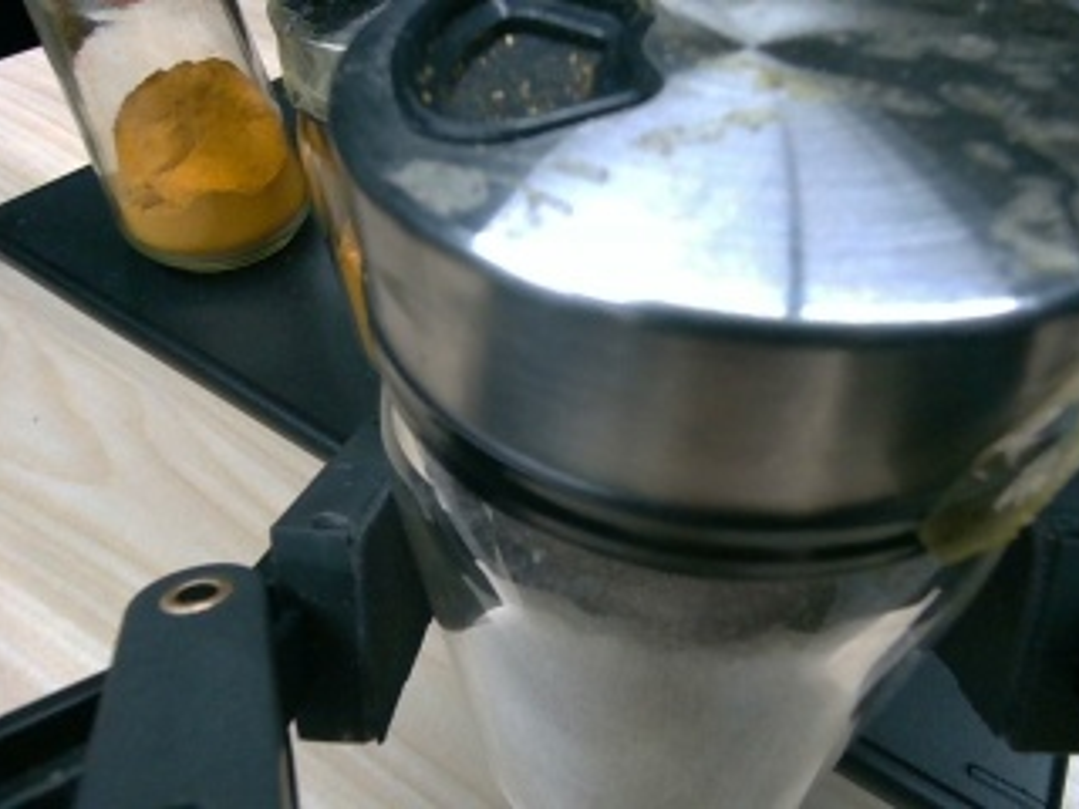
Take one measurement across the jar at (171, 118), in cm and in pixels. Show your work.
Physical size: about 6.4 cm
Edges: (91, 152), (265, 79)
Apparent size = sqrt((265 - 91)^2 + (152 - 79)^2) = 189 px
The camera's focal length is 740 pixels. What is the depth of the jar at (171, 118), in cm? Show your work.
Distance from the camera = focal length * physical size / apparent size = 740 * 6.4 / 189 = 25.1 cm
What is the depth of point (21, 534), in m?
0.22
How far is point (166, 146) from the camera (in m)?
0.25
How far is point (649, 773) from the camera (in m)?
0.08
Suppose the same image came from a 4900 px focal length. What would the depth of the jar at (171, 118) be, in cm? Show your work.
Distance from the camera = focal length * physical size / apparent size = 4900 * 6.4 / 189 = 165.9 cm
